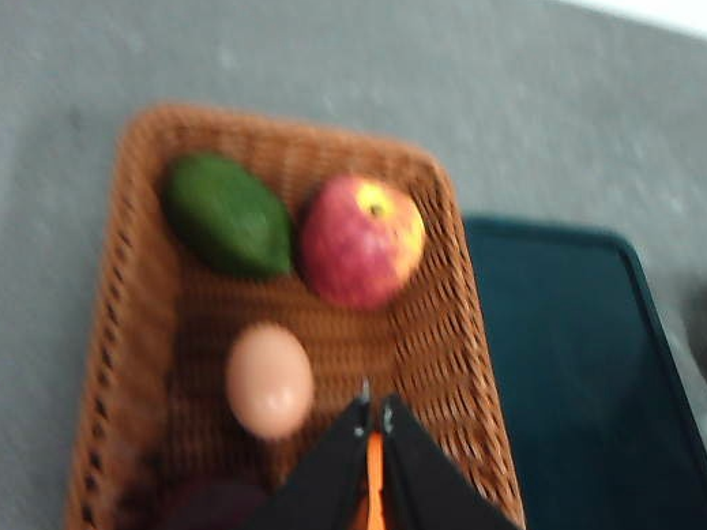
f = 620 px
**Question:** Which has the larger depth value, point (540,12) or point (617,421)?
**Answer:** point (540,12)

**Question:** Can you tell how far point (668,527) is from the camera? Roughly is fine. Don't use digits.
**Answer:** three hundred eighty-five millimetres

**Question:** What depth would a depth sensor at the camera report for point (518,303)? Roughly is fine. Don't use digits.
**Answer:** four hundred forty millimetres

